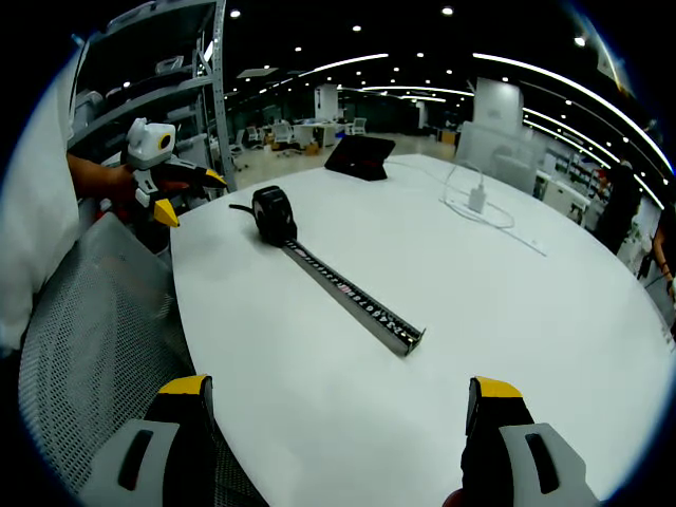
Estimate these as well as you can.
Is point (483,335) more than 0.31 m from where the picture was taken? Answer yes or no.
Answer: No
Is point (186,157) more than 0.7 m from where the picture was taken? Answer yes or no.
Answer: Yes
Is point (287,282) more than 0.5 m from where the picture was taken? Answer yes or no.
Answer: No
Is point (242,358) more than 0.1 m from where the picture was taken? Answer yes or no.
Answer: Yes
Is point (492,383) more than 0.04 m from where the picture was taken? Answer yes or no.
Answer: Yes
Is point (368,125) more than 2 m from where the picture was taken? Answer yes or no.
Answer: Yes
